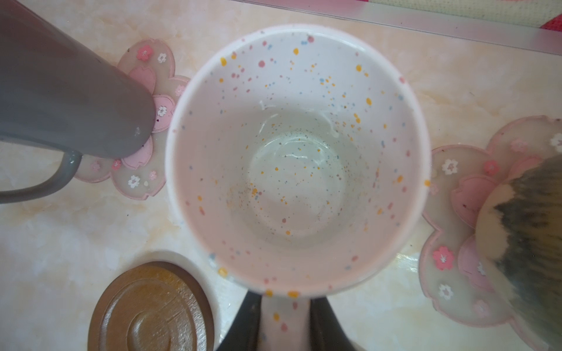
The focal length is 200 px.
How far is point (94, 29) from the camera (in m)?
0.223
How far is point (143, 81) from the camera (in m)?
0.203
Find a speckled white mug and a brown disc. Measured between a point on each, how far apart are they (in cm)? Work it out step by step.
Speckled white mug: at (297, 146), depth: about 14.7 cm
Brown disc: at (153, 313), depth: about 16.6 cm
Difference in the image plane: about 17.8 cm
Depth difference = 16.6 - 14.7 = 1.9 cm
Total distance = sqrt(difference in the image plane^2 + depth difference^2) = sqrt(17.8^2 + 1.9^2) = 17.9 cm
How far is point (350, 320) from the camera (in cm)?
15.1
